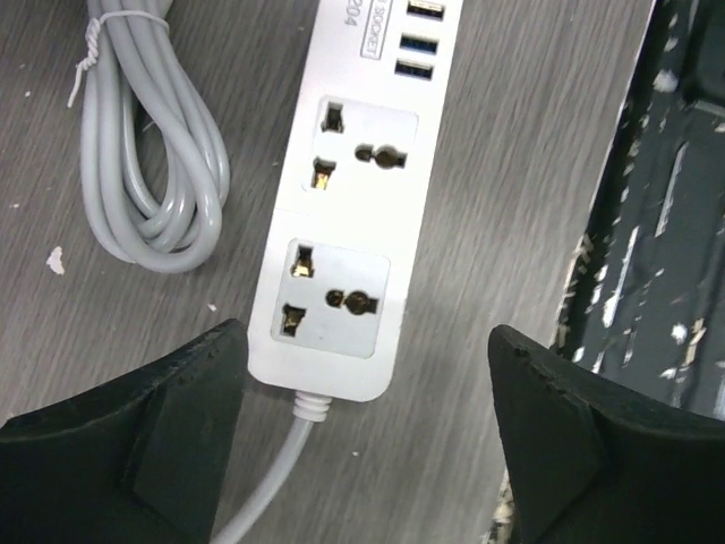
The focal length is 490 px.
> Give me the range from the camera to pixel [414, 118]. (Unit: cm) Round it. Say it as you would aloud.
Sixteen centimetres.
> Work out how far pixel [414, 518] is from the camera's viewpoint. (Unit: cm) Round it. Say it as you would aloud.
Eighteen centimetres.
> distance pixel [414, 118] and pixel [411, 292]
(Unit: cm) Round it. Say it as you would aloud.
Six centimetres.
> Which is nearest the camera out of pixel [428, 109] and pixel [411, 292]?
Pixel [428, 109].
> distance from camera to pixel [117, 121], in cm? Round it. Say it as you would aloud.
Seventeen centimetres.
> How far does pixel [597, 308] lie from the point of view of this shot, in cm? Round it. Say it as you would aloud.
Nineteen centimetres.
